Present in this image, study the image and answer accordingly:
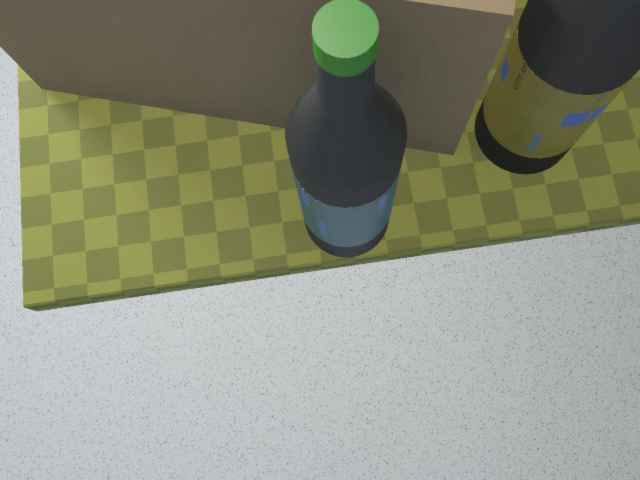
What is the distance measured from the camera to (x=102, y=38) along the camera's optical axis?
50.0cm

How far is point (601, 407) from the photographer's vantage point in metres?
1.420

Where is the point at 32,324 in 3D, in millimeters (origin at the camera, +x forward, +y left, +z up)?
(1519, 679, -200)

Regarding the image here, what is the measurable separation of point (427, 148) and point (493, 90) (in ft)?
0.290

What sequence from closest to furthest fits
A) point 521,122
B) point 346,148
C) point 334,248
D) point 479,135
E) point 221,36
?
point 346,148, point 221,36, point 521,122, point 334,248, point 479,135

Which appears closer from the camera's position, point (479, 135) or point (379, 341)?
point (479, 135)

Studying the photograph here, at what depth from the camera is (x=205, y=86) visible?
0.548 metres

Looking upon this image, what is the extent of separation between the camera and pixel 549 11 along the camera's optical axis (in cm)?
38.5

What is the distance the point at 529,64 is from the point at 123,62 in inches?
12.66

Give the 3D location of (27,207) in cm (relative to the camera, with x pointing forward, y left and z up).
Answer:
(59.4, 27.0, 3.0)

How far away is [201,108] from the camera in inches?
23.44

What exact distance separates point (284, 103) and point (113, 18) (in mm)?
153

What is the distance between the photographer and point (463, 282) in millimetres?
1501

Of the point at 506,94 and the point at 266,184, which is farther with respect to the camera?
the point at 266,184

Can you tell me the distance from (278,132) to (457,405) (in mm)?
1016

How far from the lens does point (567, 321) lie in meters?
1.469

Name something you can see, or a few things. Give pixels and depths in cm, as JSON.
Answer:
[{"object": "bottle", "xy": [346, 135], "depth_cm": 35.4}]

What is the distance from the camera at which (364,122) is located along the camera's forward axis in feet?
1.149
